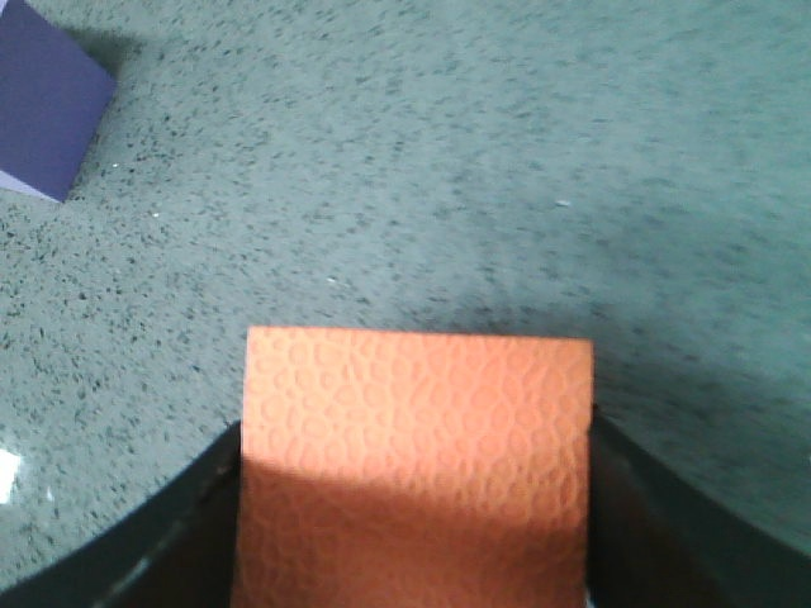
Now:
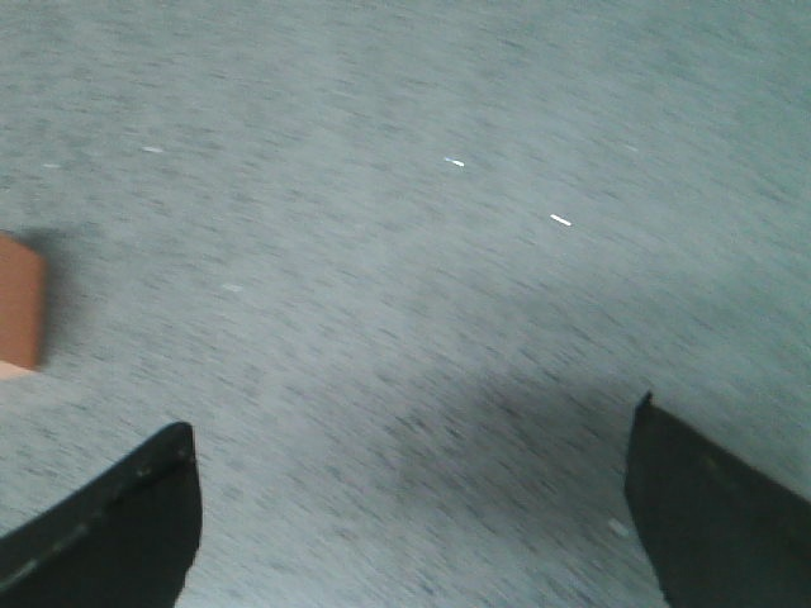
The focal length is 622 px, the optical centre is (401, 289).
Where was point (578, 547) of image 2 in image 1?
out of view
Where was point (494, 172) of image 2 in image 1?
out of view
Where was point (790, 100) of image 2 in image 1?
out of view
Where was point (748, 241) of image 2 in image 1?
out of view
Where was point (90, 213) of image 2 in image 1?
[481, 289]
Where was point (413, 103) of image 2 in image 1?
out of view
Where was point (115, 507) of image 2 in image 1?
on the gripper
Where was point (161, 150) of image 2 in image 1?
[591, 201]
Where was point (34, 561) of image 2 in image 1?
on the gripper
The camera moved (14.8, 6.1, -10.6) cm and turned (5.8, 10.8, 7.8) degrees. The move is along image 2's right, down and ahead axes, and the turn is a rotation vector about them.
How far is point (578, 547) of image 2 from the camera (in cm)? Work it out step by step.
In image 1: out of view, so can't triangulate
Depth by eye ≈ 25.4 cm
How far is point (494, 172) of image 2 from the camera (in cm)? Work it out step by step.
In image 1: out of view, so can't triangulate
Depth by eye ≈ 31.6 cm
